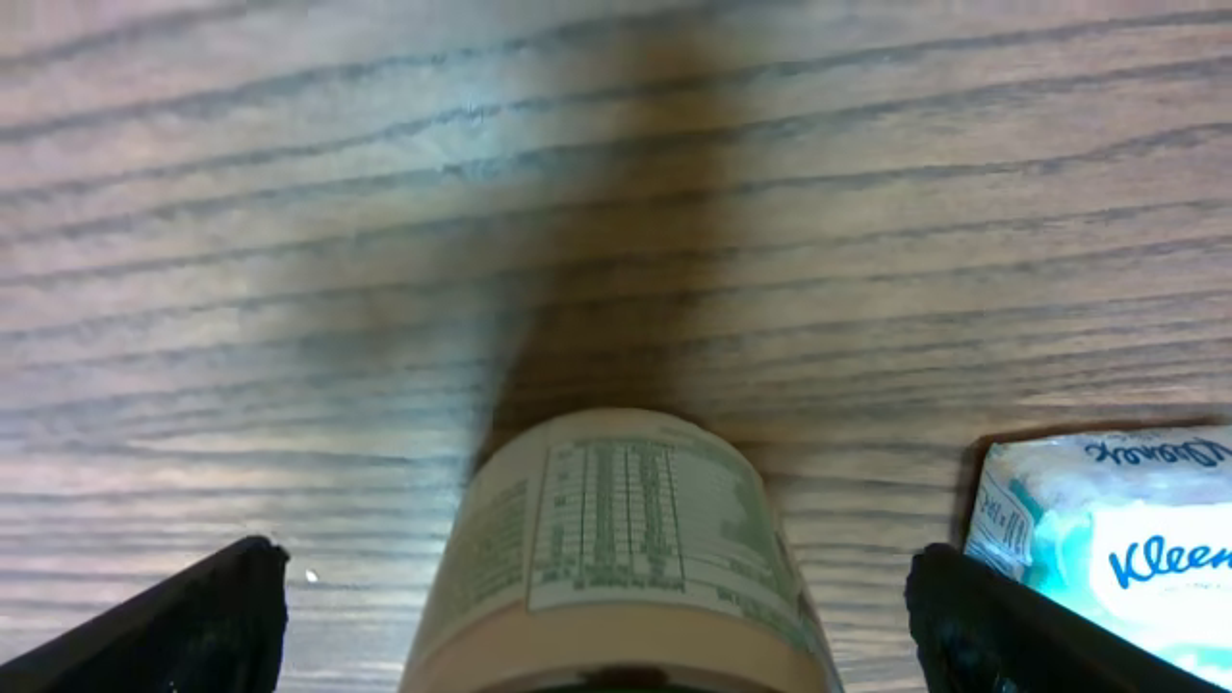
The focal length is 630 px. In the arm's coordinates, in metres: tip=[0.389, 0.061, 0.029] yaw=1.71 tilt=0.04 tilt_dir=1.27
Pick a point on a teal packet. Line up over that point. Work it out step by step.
Teal packet: at (1102, 516)
Going straight down, the gripper lands at: (604, 443)
Offset right in the image ≈ 0.084 m
Offset up in the image ≈ 0.001 m
Image right, in the arm's axes = (cos(yaw), sin(yaw)) = (cos(1.71), sin(1.71)) = (-0.139, 0.990)
Image up, in the arm's axes = (-sin(yaw), cos(yaw)) = (-0.990, -0.139)
Move = offset right × image right + offset up × image up = 0.084 × (-0.139, 0.990) + 0.001 × (-0.990, -0.139) = (-0.013, 0.083) m
Target = tip + move = (0.389, 0.061) + (-0.013, 0.083) = (0.376, 0.144) m
Distance to move = √((-0.013)² + 0.083²) = 0.084 m
Lined up before the move (within 0.02 m)? 0.084 ≥ 0.02, so no
